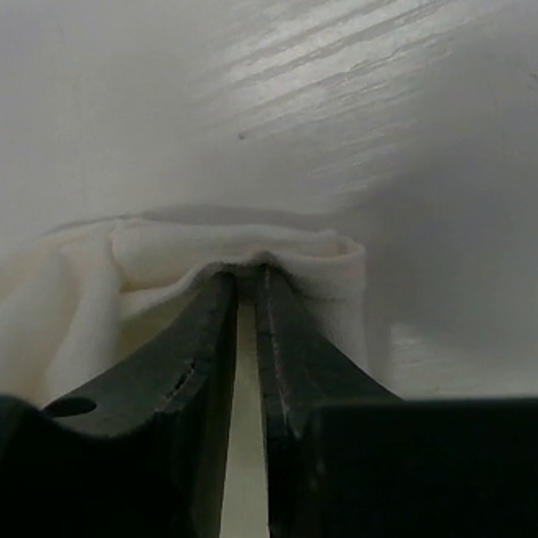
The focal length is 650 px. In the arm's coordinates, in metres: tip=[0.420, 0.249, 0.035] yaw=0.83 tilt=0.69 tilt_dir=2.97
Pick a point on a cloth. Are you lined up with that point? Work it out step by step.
Cloth: pixel (58, 311)
Where the gripper would land if it went straight down: (247, 286)
Gap right in the picture: about -0.054 m
Gap up in the picture: about -0.014 m
Picture right, in the arm's axes = (cos(yaw), sin(yaw)) = (cos(0.83), sin(0.83)) = (0.675, 0.738)
Picture up, in the arm's axes = (-sin(yaw), cos(yaw)) = (-0.738, 0.675)
Move = gap right * picture right + gap up * picture up = -0.054 * (0.675, 0.738) + (-0.014) * (-0.738, 0.675) = (-0.026, -0.049) m
Goal = tip + move = (0.420, 0.249) + (-0.026, -0.049) = (0.394, 0.200) m
Distance to move = sqrt((-0.026)^2 + (-0.049)^2) = 0.055 m
Lined up (within 0.02 m)? 0.055 >= 0.02, so no
